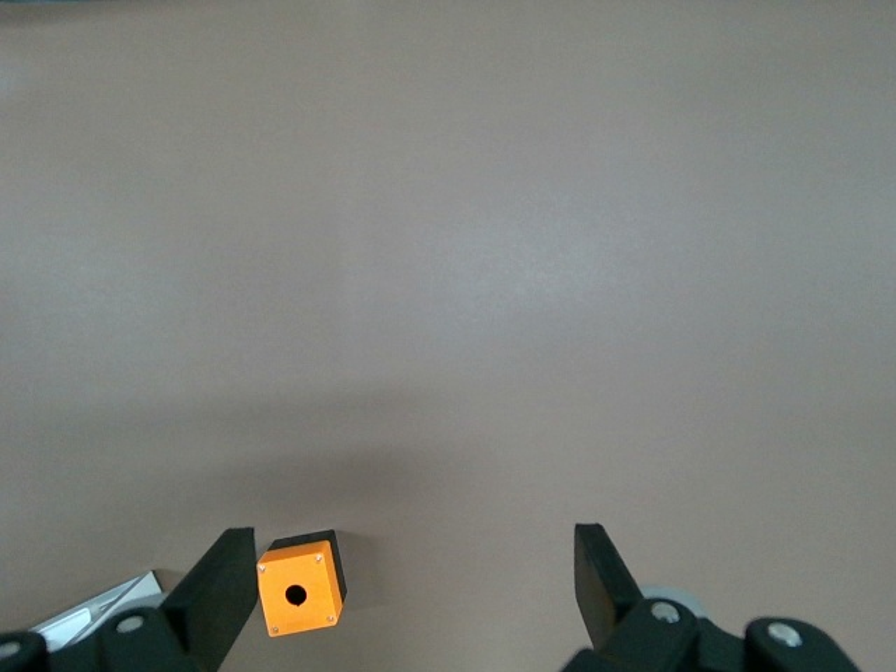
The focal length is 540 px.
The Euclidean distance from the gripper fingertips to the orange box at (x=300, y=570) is 45 cm.
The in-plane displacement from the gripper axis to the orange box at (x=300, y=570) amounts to 14 cm left and 22 cm down.
